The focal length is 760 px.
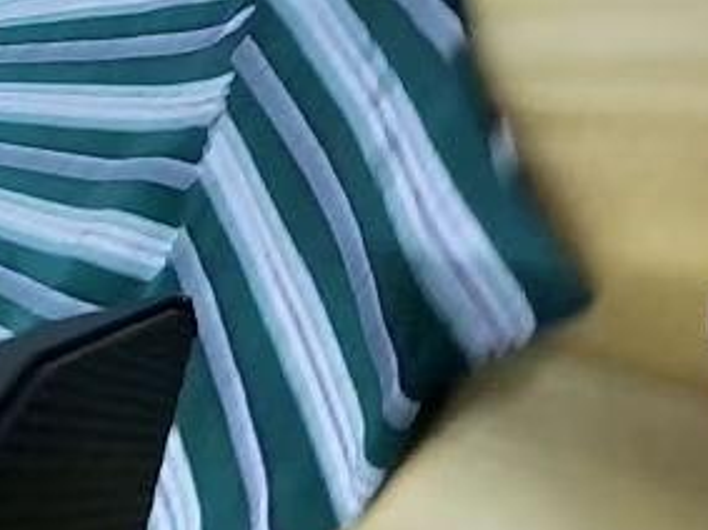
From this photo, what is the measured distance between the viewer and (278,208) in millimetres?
163

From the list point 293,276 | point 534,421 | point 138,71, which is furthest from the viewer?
point 138,71

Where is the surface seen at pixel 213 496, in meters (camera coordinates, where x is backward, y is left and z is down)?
(-0.157, 0.027, 0.046)

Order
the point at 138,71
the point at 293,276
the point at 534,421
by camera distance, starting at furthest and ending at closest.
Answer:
1. the point at 138,71
2. the point at 293,276
3. the point at 534,421

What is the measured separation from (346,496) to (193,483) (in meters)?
0.042

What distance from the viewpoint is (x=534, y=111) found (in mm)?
127

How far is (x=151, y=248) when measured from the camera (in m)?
0.194

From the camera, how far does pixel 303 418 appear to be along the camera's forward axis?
0.145m

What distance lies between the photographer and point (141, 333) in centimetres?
9.0

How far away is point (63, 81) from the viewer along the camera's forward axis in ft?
0.817

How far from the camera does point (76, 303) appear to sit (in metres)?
0.210

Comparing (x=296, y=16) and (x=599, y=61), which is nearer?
(x=599, y=61)

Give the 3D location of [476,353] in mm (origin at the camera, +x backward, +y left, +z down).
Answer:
(-122, -20, 15)

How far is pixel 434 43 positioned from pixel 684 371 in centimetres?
7.8

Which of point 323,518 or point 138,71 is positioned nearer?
point 323,518

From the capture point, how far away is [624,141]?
113mm

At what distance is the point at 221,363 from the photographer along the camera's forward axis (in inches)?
6.46

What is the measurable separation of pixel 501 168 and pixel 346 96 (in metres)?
0.043

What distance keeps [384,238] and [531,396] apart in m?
0.042

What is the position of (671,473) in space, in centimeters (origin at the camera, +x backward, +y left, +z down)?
(-9.8, -4.2, 2.8)

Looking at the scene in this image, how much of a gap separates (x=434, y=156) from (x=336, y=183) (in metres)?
0.024

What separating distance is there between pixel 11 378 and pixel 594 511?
75mm
